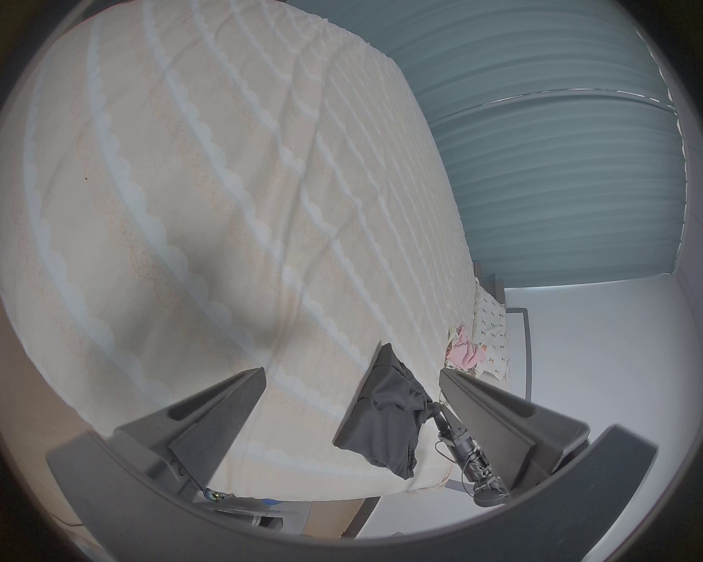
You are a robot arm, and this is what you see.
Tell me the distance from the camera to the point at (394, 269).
about 34.6 centimetres
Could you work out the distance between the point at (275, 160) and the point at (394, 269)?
about 25.9 centimetres
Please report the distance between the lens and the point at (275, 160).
about 17.0 centimetres
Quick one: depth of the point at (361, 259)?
about 27.3 centimetres
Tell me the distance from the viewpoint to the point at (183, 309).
about 11.0 centimetres
